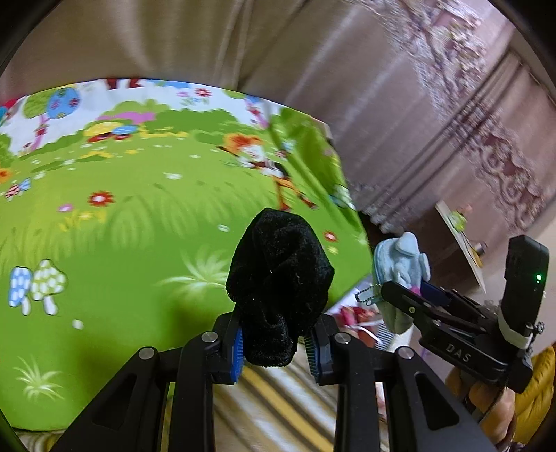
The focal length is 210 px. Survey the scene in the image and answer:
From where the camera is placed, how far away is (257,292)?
9.8 centimetres

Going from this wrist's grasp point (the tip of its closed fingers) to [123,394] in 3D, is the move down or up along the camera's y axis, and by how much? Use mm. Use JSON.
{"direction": "down", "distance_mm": 17}

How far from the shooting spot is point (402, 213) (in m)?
1.596

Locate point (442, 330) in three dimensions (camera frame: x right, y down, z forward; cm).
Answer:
(11.1, 6.0, 9.9)

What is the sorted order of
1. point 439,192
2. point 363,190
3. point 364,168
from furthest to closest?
point 439,192 > point 363,190 > point 364,168

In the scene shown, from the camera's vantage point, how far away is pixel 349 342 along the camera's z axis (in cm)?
7.4

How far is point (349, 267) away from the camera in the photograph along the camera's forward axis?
0.384m

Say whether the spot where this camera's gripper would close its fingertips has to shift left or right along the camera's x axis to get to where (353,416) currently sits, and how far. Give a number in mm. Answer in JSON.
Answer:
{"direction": "right", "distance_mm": 22}

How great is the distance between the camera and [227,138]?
452 mm

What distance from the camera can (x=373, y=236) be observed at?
69.47 inches

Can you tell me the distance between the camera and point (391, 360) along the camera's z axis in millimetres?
65

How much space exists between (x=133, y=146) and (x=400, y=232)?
81.05 inches

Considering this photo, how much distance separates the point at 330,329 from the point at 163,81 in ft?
2.087

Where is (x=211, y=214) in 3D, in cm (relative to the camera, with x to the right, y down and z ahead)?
(-9.1, -3.8, 30.4)

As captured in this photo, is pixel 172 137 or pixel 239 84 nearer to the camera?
pixel 172 137

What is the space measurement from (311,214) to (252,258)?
13.29 inches

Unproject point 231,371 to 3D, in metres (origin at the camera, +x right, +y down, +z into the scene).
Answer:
(-0.015, 0.047, 0.066)

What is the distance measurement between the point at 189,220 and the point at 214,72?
47.2 centimetres

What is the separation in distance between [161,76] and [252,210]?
45.7 centimetres

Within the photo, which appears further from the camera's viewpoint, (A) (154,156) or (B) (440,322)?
(A) (154,156)

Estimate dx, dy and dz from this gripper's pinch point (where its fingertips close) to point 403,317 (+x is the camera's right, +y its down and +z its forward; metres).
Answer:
(0.117, 0.035, 0.027)

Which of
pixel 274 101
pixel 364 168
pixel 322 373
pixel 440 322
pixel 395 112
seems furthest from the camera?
pixel 364 168

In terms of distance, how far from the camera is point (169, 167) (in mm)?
317

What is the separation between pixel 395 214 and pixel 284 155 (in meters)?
1.517

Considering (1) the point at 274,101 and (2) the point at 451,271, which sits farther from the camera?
(2) the point at 451,271

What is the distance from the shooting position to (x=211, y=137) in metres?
0.425

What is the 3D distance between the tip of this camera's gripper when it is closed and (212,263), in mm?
152
